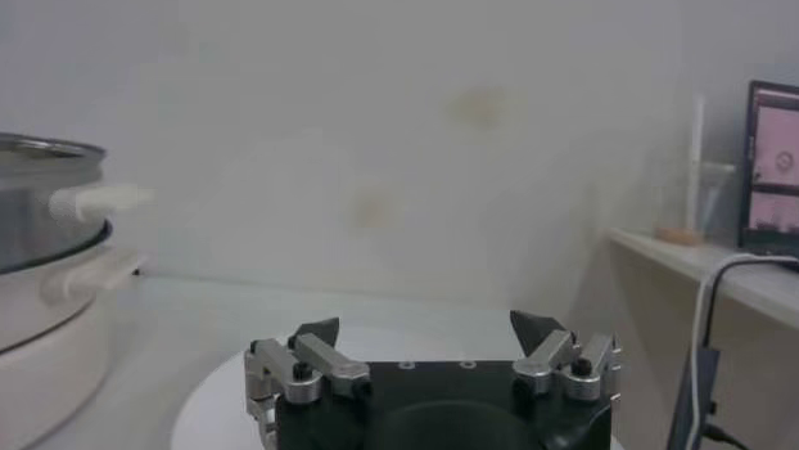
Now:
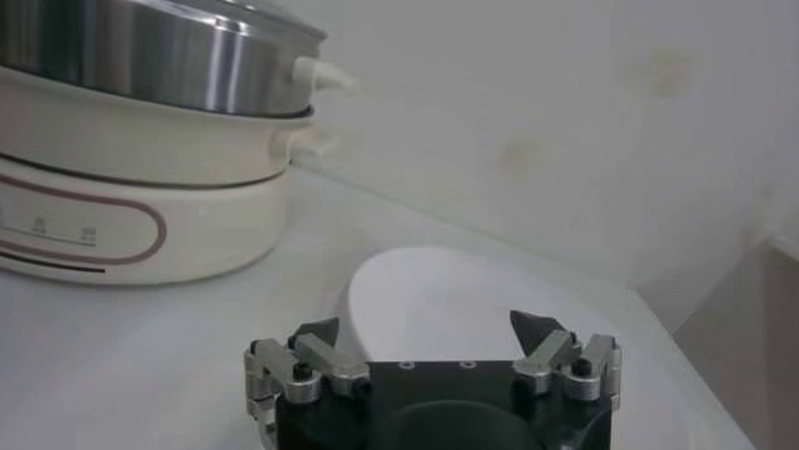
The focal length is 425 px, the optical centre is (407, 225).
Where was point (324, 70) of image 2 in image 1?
[92, 197]
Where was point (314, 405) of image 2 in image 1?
on the gripper
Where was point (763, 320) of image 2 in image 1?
[625, 306]
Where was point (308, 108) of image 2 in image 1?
[104, 229]
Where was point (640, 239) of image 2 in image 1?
[504, 262]
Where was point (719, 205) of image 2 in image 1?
[560, 215]
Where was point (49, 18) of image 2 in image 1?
out of view
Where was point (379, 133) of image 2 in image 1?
[229, 220]
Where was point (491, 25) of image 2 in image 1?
[313, 96]
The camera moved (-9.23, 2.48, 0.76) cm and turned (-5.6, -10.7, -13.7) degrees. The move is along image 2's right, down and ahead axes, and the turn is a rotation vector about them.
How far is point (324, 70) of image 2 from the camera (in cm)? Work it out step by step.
Match in image 1: (92, 197)
Lens distortion: small
Corrected for the turn = (92, 197) rotated by (5.6, 10.7, 13.7) degrees = (214, 102)
Parallax in x = 214 - 324 = -110 px
Pixels from centre = 214 - 407 = -193 px
Depth = (focal length · move right - pixels from centre · move ahead) / parallax = (425 · (-9.23) - (-193) · 0.76) / (-110) = (-3922.75 - (-146.68)) / (-110) = -3776.07 / (-110) = 34.3 cm
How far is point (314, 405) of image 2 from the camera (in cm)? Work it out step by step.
Match in image 1: it moves with the camera, so can't triangulate
Depth ≈ 14.1 cm
